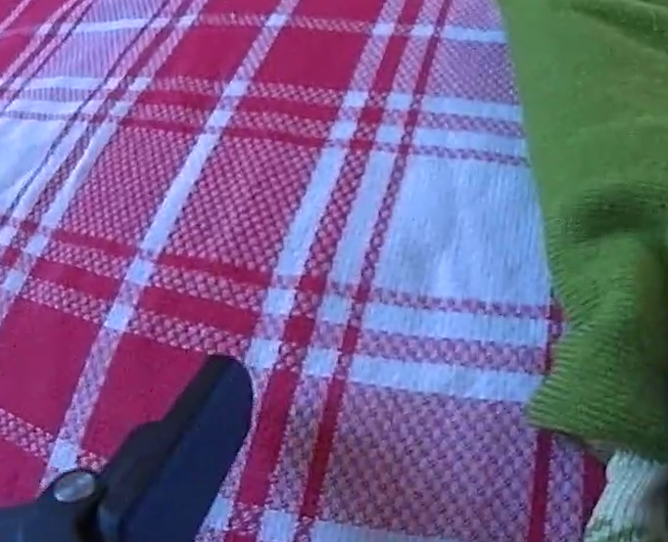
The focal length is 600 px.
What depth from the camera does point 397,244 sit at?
0.147 metres

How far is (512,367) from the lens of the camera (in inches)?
4.88

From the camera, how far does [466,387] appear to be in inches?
4.86

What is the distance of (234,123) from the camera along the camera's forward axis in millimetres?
182

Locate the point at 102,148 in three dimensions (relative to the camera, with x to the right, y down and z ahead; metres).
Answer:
(-0.079, -0.038, 0.186)

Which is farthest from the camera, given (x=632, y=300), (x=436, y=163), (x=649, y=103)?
(x=436, y=163)

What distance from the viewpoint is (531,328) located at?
5.04 inches

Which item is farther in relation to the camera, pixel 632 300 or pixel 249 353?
pixel 249 353

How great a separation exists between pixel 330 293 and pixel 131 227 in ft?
0.211

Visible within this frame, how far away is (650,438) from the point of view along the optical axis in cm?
9.5

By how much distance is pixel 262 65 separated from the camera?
0.196 metres

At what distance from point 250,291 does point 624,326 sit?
0.284 ft

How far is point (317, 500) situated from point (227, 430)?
0.025 metres

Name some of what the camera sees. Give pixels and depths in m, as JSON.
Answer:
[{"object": "red-and-white plaid bed cover", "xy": [185, 118], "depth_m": 0.187}, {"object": "plaid bedspread", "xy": [136, 118], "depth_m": 0.192}]

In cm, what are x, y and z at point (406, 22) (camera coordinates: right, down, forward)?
(2.4, -8.8, 19.8)

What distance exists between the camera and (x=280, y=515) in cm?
11.5

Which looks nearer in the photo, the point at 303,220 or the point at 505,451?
the point at 505,451
